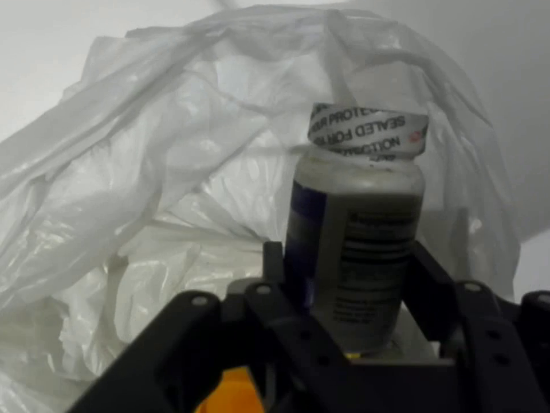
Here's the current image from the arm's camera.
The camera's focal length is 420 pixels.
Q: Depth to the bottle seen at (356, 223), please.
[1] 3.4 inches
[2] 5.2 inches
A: [2] 5.2 inches
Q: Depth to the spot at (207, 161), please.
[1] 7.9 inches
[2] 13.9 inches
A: [1] 7.9 inches
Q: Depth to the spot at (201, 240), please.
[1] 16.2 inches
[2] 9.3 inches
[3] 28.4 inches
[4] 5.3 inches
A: [2] 9.3 inches
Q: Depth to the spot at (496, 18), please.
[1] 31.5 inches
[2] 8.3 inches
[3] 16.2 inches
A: [2] 8.3 inches
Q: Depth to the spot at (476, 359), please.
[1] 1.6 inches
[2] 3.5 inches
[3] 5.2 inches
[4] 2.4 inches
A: [2] 3.5 inches
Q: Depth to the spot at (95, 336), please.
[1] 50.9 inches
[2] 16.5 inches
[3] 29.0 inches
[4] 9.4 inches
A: [4] 9.4 inches
